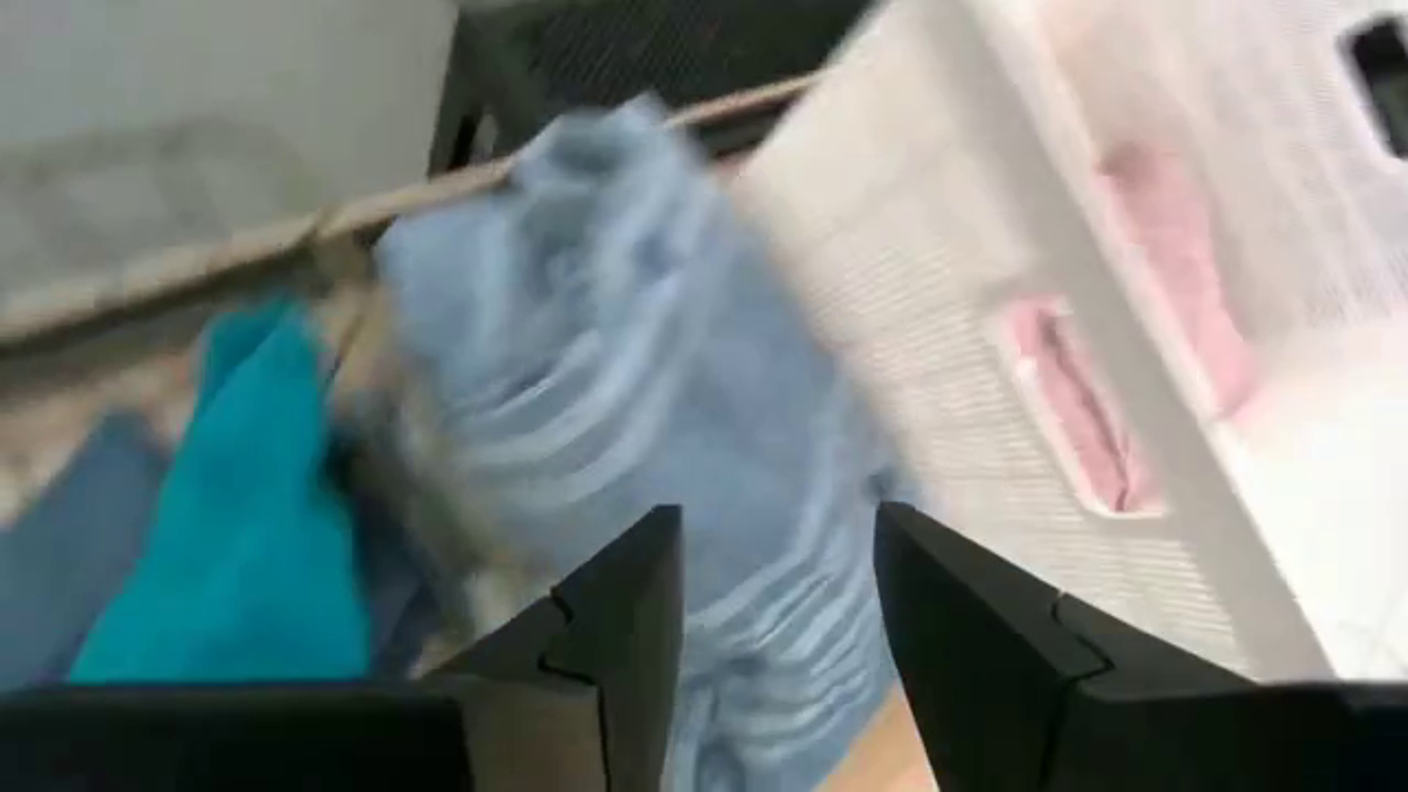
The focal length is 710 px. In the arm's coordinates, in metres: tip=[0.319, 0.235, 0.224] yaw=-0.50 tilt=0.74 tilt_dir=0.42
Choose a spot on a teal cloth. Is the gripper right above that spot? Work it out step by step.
Teal cloth: pixel (236, 608)
Spot straight below the gripper: (554, 545)
Gap right in the image ≈ -0.082 m
Gap up in the image ≈ -0.019 m
Image right, in the arm's axes = (cos(yaw), sin(yaw)) = (cos(-0.50), sin(-0.50)) = (0.878, -0.479)
Image up, in the arm's axes = (-sin(yaw), cos(yaw)) = (0.479, 0.878)
Move = gap right · image right + gap up · image up = -0.082 · (0.878, -0.479) + (-0.019) · (0.479, 0.878) = (-0.081, 0.023) m
Target = tip + move = (0.319, 0.235) + (-0.081, 0.023) = (0.238, 0.258) m
Length of the move = √((-0.081)² + 0.023²) = 0.084 m
Lined up (within 0.02 m)? 0.084 ≥ 0.02, so no
